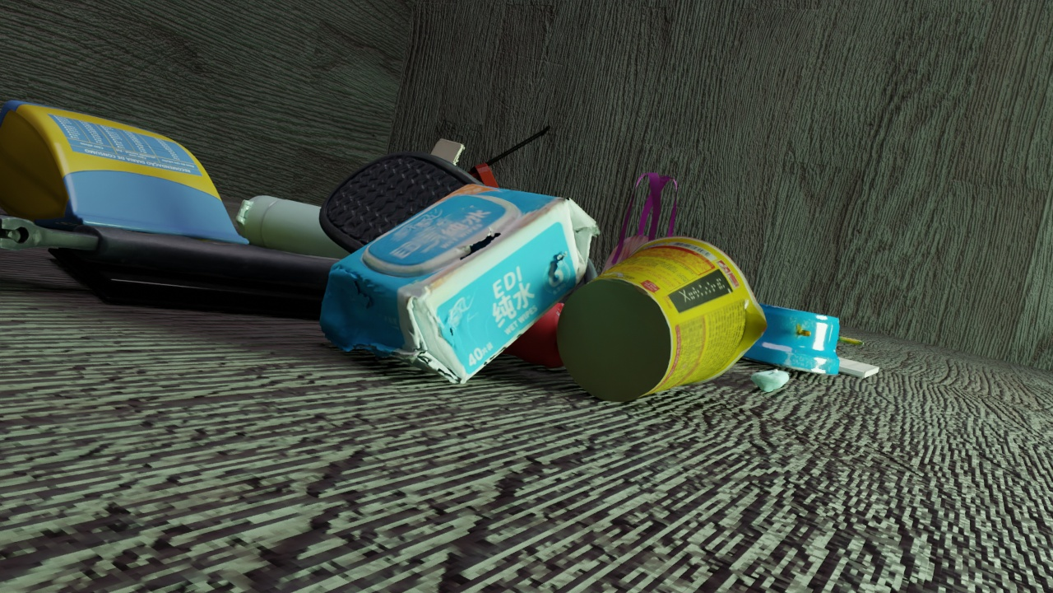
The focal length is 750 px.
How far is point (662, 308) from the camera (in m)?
0.402
